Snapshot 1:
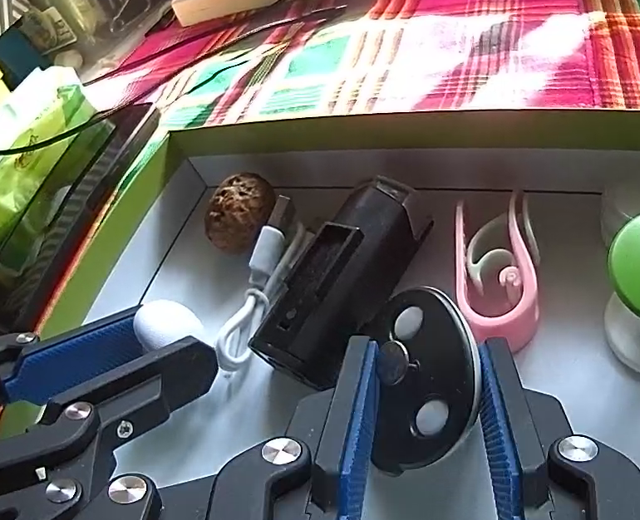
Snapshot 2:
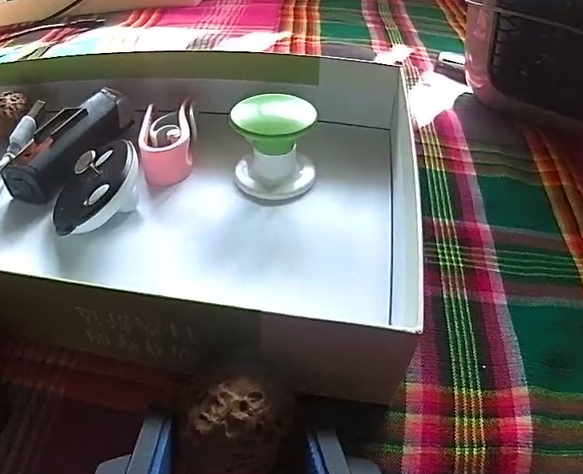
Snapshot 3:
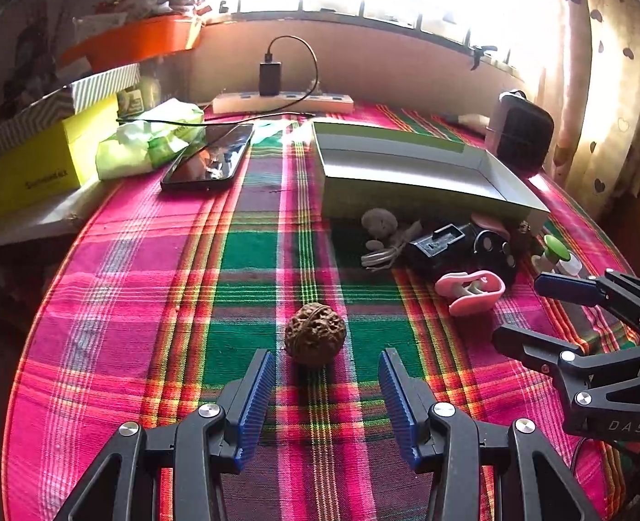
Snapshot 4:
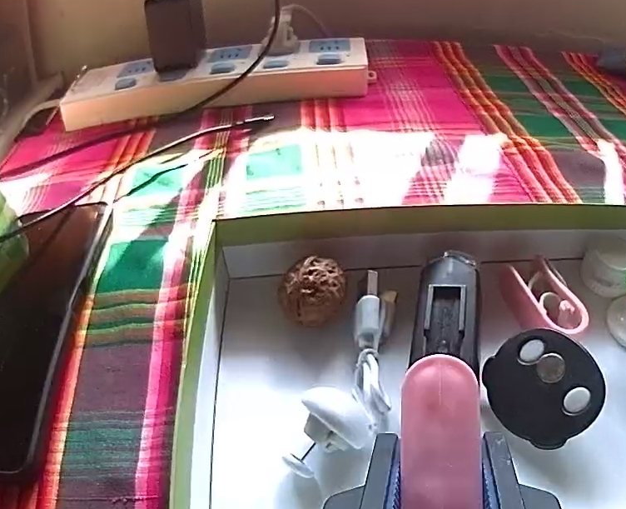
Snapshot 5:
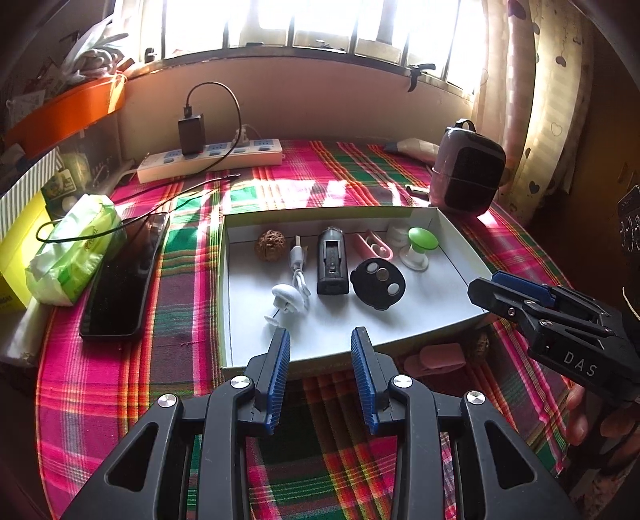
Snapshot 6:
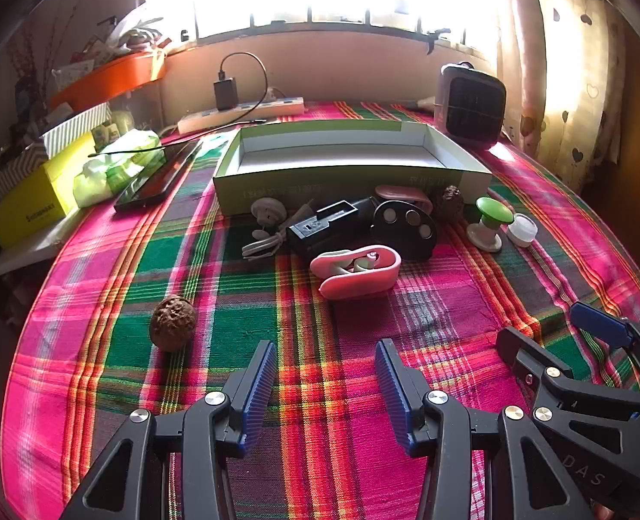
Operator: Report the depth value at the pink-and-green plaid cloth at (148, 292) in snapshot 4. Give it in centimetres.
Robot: Around 24.1 centimetres.
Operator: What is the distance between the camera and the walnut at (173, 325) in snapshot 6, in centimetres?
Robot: Around 11.3 centimetres.
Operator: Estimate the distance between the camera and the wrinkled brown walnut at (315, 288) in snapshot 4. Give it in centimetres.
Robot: Around 20.2 centimetres.
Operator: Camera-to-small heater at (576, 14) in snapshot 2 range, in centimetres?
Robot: Around 20.0 centimetres.
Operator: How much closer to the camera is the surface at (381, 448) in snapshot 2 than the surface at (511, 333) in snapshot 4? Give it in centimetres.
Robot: 7.9 centimetres.
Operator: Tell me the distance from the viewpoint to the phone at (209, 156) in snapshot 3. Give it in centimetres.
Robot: Around 27.6 centimetres.
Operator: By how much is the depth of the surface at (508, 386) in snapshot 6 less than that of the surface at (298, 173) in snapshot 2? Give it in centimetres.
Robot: 9.7 centimetres.
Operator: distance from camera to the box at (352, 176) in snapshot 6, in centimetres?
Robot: Around 19.5 centimetres.
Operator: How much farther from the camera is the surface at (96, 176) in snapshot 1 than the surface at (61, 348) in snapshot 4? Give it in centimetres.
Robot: 5.2 centimetres.
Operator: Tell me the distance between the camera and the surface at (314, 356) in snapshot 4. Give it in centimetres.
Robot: Around 20.4 centimetres.
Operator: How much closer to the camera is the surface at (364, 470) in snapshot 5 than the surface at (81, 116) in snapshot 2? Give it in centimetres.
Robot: 8.6 centimetres.
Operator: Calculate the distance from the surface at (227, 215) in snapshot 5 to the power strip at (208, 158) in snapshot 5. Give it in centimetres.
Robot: Around 19.9 centimetres.
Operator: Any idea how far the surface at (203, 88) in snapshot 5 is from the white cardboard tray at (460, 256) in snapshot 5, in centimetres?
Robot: Around 55.5 centimetres.
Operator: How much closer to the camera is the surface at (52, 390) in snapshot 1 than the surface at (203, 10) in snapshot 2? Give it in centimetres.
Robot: 23.9 centimetres.
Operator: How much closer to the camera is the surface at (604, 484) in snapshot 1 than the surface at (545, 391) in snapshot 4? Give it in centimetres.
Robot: 9.7 centimetres.
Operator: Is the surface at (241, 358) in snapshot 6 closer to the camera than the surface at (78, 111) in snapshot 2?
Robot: Yes.
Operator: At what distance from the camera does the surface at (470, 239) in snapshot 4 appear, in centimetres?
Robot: Around 22.5 centimetres.
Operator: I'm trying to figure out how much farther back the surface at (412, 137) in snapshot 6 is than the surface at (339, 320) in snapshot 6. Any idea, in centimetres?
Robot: Around 17.6 centimetres.
